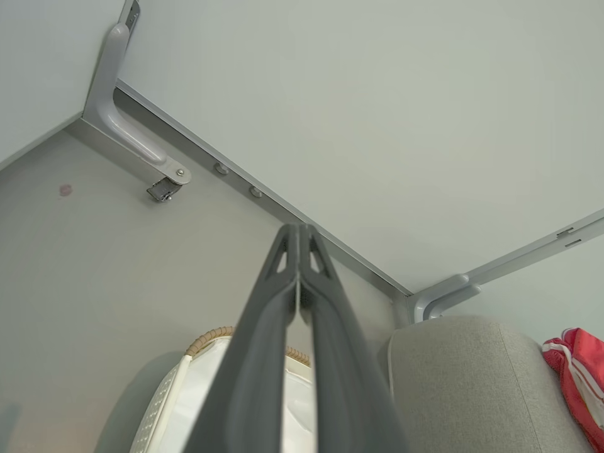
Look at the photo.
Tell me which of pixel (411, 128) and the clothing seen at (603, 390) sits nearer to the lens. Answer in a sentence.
Measured from the camera, the closer of pixel (411, 128) and the clothing seen at (603, 390) is the clothing seen at (603, 390).
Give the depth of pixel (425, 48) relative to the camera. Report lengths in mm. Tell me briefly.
Looking through the camera, pixel (425, 48) is about 526 mm away.
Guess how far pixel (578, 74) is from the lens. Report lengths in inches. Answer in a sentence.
The estimated depth of pixel (578, 74) from the camera is 20.4 in.
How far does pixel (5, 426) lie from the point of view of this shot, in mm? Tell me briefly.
The range from the camera to pixel (5, 426) is 321 mm.
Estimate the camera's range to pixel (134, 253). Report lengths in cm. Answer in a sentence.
From the viewpoint of this photo, pixel (134, 253) is 54.1 cm away.
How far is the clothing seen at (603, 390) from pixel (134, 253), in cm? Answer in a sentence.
The distance separating the clothing seen at (603, 390) and pixel (134, 253) is roughly 79.1 cm.
